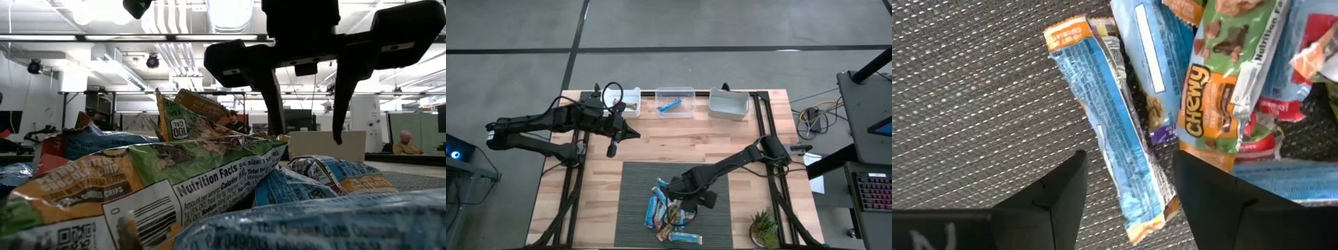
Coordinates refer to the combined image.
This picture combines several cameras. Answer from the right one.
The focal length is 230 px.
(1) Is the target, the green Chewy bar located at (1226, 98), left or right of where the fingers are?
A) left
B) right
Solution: B)
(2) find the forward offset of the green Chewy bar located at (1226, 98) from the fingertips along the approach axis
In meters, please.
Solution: 0.005 meters
